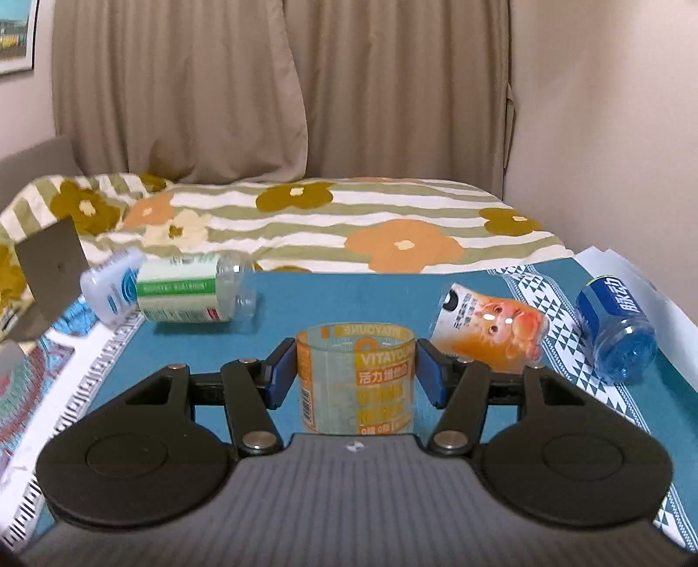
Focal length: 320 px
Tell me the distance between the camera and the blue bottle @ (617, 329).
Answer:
About 19.5 centimeters.
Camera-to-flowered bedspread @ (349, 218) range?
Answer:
About 93.3 centimeters from the camera.
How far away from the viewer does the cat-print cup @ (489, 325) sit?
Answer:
Maybe 21.2 centimeters.
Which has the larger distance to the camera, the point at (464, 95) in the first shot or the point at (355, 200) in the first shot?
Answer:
That's the point at (464, 95) in the first shot.
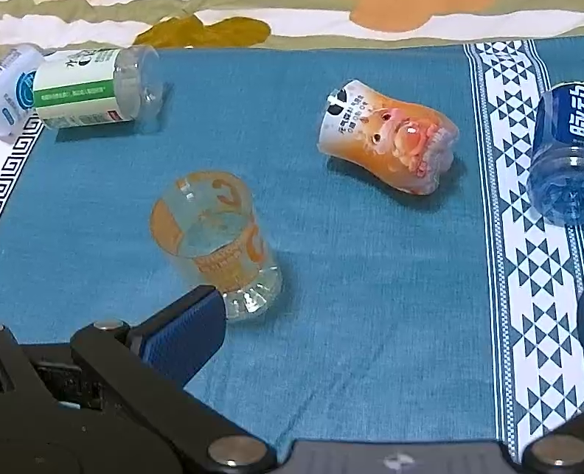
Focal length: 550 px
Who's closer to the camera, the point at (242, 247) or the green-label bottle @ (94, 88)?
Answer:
The point at (242, 247) is closest.
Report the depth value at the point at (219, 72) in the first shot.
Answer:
Maybe 107.1 centimeters.
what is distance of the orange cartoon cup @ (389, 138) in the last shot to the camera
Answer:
About 34.8 centimeters from the camera.
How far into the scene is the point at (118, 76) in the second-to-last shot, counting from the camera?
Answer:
Estimated at 100.8 centimeters.
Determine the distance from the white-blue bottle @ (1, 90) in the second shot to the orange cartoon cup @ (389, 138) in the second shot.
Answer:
Around 35.5 centimeters.
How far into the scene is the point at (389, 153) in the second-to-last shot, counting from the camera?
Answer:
135.5 centimeters from the camera.
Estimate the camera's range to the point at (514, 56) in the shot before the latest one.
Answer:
It's 103.7 centimeters away.
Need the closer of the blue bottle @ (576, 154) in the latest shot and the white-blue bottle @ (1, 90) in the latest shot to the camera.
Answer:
The blue bottle, by the look of it.
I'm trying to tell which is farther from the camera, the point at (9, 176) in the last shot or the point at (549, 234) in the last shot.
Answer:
That's the point at (9, 176) in the last shot.
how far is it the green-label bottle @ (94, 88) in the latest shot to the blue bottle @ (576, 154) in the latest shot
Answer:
About 36.8 centimeters apart.
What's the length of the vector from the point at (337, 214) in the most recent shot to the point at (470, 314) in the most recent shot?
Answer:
Straight line: 11.6 centimeters.
